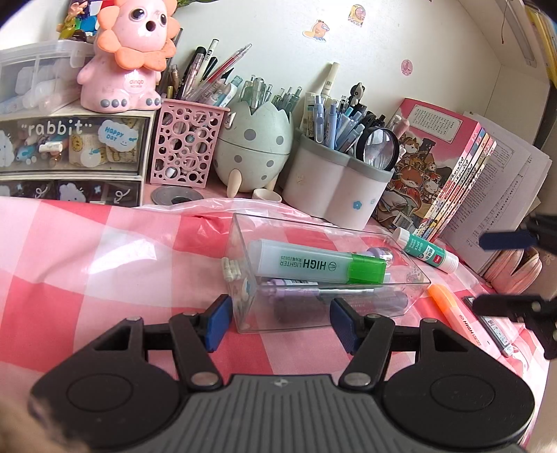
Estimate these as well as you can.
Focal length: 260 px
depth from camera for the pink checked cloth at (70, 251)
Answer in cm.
12.8 cm
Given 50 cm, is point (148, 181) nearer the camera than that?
Yes
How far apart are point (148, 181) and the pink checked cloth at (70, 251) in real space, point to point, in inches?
6.5 in
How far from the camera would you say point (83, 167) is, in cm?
14.7 cm
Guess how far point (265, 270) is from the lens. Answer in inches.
6.7 in
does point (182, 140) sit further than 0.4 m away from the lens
No
